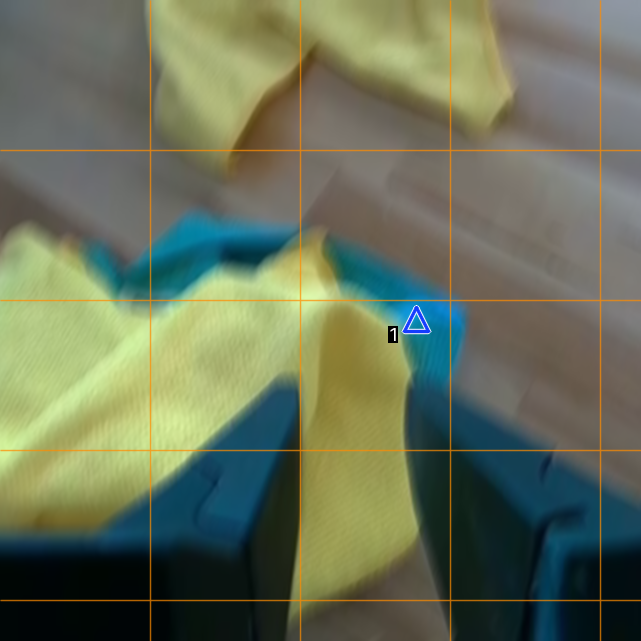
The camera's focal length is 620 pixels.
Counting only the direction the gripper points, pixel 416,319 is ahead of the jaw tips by 4.5 inches.
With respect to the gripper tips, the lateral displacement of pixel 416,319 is 1.2 inches right.
